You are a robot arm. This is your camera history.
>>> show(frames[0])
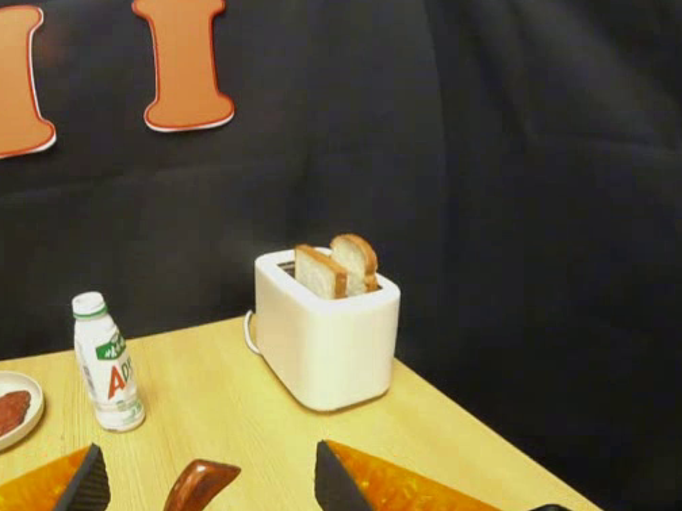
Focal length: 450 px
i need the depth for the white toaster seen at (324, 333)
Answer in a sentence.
It's roughly 17.3 inches from the lens.
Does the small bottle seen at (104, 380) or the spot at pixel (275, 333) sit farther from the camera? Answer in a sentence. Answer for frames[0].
It would be the spot at pixel (275, 333).
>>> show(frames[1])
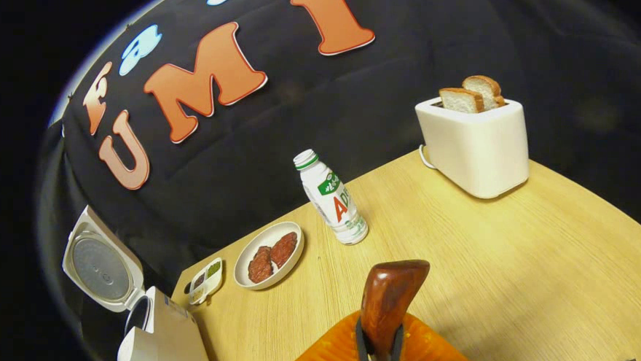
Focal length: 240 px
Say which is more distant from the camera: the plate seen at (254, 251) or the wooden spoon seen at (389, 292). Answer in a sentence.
The plate sits farther back.
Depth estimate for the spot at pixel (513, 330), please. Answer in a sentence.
It's roughly 4.8 inches from the lens.
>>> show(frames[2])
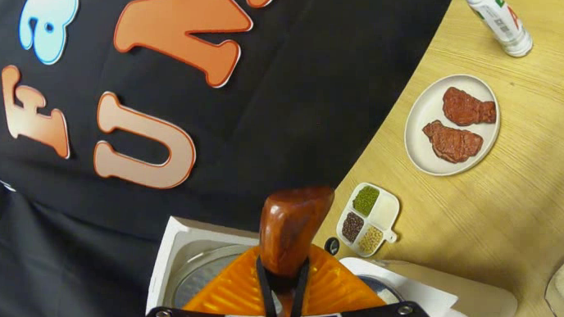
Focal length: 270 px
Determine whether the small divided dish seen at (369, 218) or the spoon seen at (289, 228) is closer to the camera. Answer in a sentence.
The spoon is in front.
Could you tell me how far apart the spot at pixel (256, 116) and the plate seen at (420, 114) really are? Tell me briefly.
Straight line: 15.0 inches.
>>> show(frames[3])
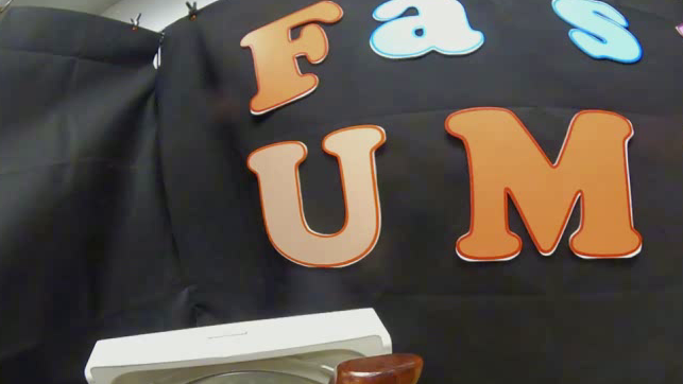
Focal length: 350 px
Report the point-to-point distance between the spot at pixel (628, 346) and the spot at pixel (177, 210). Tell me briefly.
Approximately 43.8 inches.
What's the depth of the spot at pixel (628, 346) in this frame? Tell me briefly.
Estimated at 16.7 inches.
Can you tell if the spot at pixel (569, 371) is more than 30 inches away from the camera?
No
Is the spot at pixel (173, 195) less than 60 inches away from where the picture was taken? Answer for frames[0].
Yes
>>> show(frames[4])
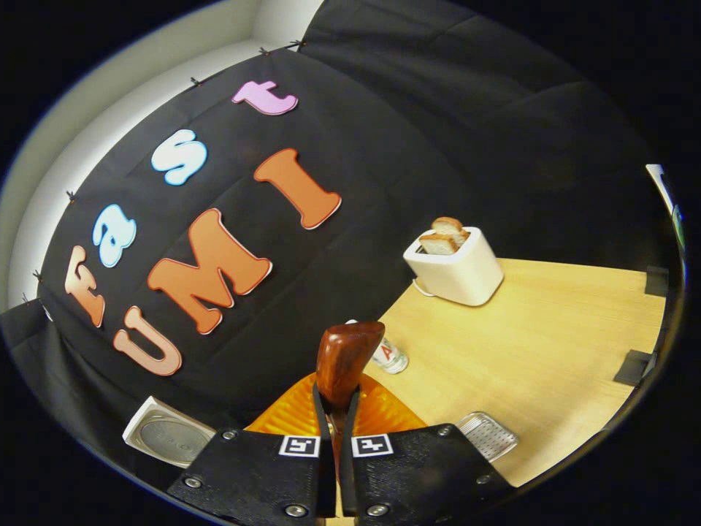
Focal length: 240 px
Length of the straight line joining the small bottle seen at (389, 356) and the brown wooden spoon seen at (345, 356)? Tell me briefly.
About 15.9 inches.
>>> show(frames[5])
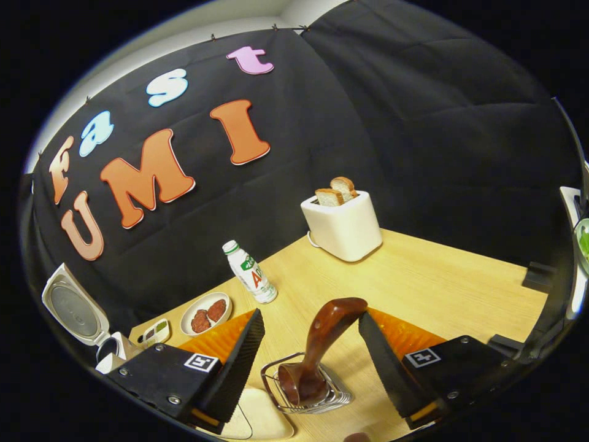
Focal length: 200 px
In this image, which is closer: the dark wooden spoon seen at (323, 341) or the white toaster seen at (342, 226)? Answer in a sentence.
The dark wooden spoon is the nearer one.
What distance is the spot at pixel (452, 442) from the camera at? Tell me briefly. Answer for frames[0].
Estimated at 16.5 inches.
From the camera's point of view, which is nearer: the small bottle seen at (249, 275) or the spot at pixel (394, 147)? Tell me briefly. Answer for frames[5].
The small bottle seen at (249, 275).
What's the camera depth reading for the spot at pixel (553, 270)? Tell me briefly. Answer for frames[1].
Looks like 5.6 inches.
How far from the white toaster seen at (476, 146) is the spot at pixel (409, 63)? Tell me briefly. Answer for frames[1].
Somewhere around 17.0 inches.
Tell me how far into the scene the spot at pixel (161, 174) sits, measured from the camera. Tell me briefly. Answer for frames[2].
Looks like 27.8 inches.
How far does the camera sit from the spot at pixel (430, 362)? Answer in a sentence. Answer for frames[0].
I'd say 38.7 inches.
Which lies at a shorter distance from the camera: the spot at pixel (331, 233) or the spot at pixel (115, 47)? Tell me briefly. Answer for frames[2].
the spot at pixel (115, 47)
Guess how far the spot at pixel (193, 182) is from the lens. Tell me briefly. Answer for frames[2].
About 29.0 inches.
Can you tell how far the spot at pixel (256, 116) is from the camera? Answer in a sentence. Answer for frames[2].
I'd estimate 24.9 inches.
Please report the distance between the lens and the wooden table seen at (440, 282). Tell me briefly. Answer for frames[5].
Depth: 10.4 inches.
